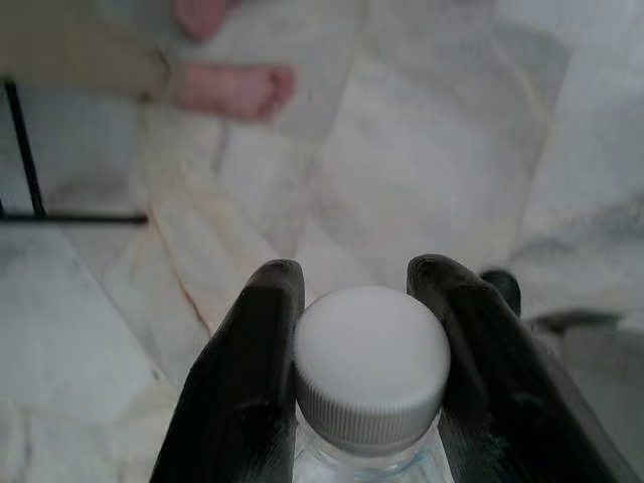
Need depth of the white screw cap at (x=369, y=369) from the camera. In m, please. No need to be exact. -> Roughly 0.07 m from the viewpoint.
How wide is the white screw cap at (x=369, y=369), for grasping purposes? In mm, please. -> My estimate is 26 mm.
